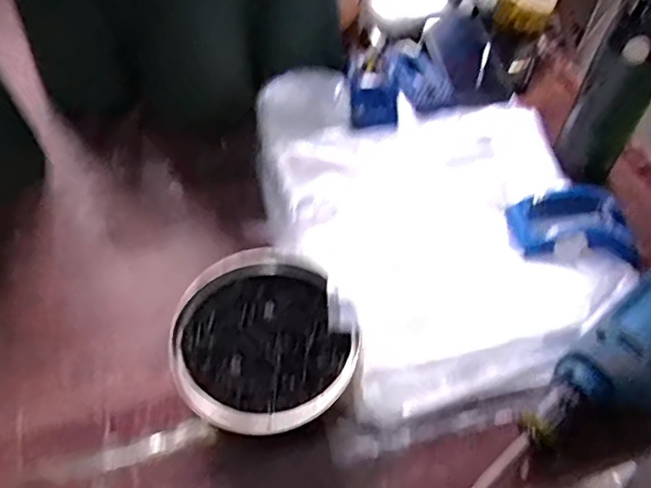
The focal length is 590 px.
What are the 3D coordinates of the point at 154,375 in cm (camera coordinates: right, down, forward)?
(-14.8, 11.4, 52.1)

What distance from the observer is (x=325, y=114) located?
0.708m

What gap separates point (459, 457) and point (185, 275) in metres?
0.299

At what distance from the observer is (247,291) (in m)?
0.517

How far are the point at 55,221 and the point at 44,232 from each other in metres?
0.015

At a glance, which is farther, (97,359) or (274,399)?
(97,359)

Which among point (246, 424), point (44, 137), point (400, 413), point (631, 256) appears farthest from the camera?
point (44, 137)

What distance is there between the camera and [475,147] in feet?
2.151

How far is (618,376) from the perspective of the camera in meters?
0.477

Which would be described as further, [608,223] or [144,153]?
[144,153]

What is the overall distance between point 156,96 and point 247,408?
40.1 cm

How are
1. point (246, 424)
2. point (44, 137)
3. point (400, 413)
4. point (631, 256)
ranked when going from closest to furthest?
1. point (246, 424)
2. point (400, 413)
3. point (631, 256)
4. point (44, 137)

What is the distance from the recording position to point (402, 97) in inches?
28.49

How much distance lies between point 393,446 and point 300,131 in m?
0.364

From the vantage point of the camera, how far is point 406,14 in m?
0.811

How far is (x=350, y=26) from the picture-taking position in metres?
0.823

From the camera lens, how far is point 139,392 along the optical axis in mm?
513

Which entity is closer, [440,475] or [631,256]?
[440,475]

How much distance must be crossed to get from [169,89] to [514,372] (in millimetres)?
483

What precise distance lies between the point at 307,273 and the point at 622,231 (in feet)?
1.051

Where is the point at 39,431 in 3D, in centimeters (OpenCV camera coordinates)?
(-23.3, 15.3, 49.2)

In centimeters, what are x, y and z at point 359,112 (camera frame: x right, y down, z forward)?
(4.1, -15.7, 70.6)

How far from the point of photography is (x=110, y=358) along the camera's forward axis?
0.534 meters
